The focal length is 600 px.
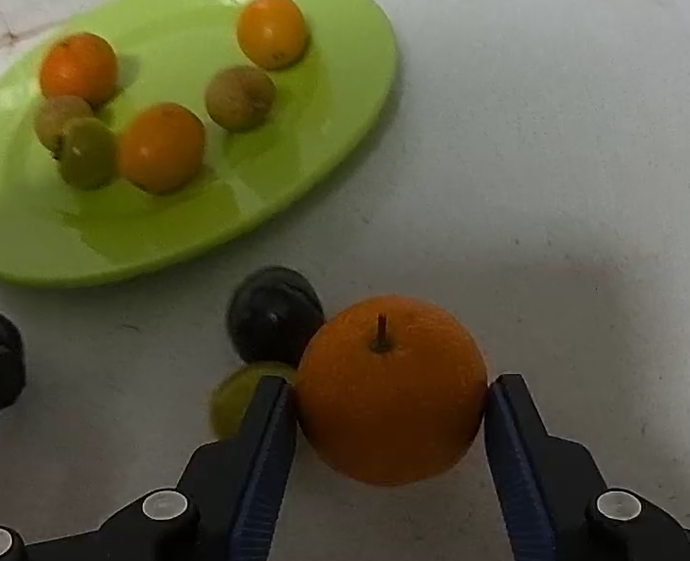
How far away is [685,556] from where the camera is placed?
0.209 feet

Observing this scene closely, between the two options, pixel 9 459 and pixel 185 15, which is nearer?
pixel 9 459

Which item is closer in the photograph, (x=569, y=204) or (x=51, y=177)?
(x=569, y=204)

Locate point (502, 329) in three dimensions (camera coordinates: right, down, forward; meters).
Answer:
(0.045, 0.014, 0.169)

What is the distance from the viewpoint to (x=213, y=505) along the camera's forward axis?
0.083 m

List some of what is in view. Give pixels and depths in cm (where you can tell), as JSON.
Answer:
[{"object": "dark plum", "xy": [274, 309], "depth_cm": 15.6}, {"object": "green fruit", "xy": [235, 397]}]

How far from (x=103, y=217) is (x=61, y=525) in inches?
4.40

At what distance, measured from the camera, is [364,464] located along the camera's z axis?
0.110 metres

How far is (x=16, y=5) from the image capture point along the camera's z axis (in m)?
0.328

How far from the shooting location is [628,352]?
15.7 cm

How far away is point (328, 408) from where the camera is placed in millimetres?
110

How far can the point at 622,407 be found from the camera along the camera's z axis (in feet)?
0.485

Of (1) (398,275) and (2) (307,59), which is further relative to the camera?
(2) (307,59)

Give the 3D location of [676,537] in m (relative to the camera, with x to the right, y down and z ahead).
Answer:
(0.044, 0.036, 0.067)

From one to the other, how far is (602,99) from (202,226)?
0.538 ft

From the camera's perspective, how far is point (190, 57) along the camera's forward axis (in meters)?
0.273

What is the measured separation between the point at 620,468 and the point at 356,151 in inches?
5.67
